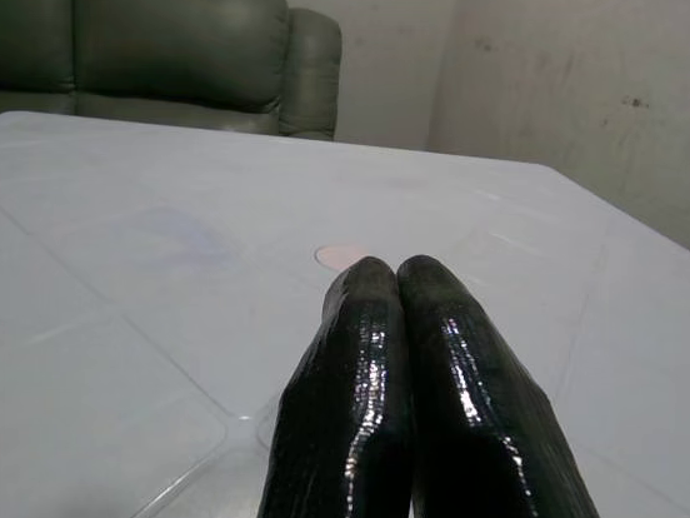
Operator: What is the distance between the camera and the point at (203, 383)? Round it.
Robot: 24cm from the camera.
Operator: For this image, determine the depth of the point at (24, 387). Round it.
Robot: 22cm from the camera.
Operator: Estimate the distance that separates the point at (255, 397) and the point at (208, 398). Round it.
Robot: They're about 2cm apart.
